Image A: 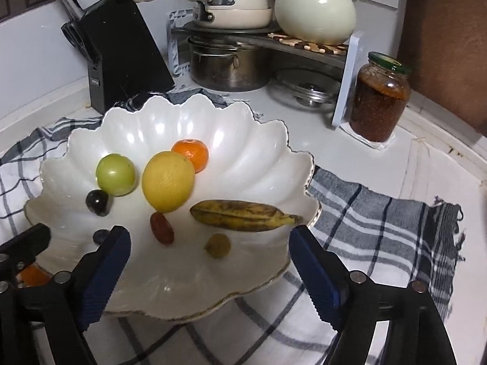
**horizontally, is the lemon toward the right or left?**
Left

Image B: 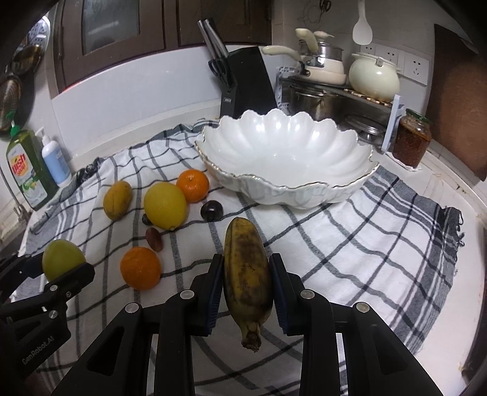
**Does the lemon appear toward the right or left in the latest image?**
Left

